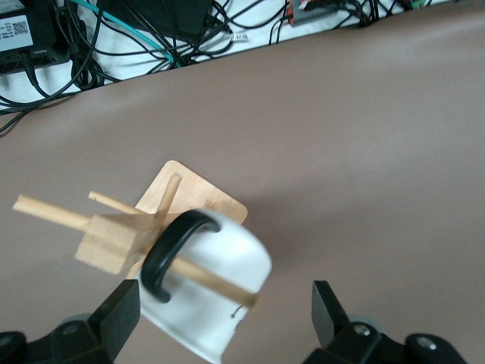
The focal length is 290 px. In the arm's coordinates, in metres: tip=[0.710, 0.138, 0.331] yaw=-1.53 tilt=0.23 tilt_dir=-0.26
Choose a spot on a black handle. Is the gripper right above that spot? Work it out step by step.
Black handle: at (187, 223)
Where the gripper would land: (226, 294)
Error right in the picture ≈ -0.023 m
Error up in the picture ≈ 0.041 m
Picture right, in the arm's axes = (cos(yaw), sin(yaw)) = (cos(-1.53), sin(-1.53)) = (0.041, -0.999)
Picture up, in the arm's axes = (-sin(yaw), cos(yaw)) = (0.999, 0.041)
Move = error right × picture right + error up × picture up = -0.023 × (0.041, -0.999) + 0.041 × (0.999, 0.041) = (0.040, 0.025) m
Target = tip + move = (0.710, 0.138) + (0.040, 0.025) = (0.750, 0.163) m
Length of the move = √(0.040² + 0.025²) = 0.047 m
Lined up (within 0.02 m)? 0.047 ≥ 0.02, so no
